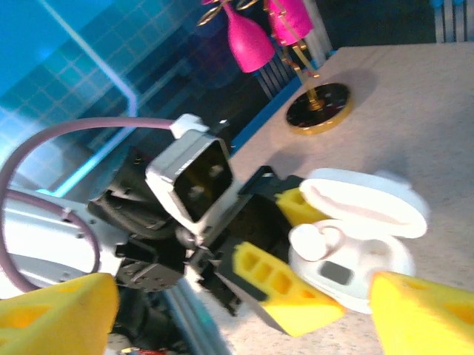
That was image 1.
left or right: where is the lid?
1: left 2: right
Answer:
2
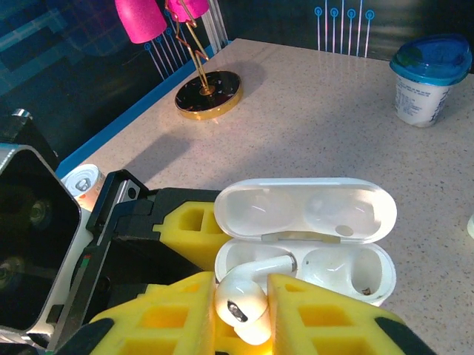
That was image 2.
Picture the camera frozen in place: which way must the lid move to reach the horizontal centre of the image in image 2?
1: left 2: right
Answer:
1
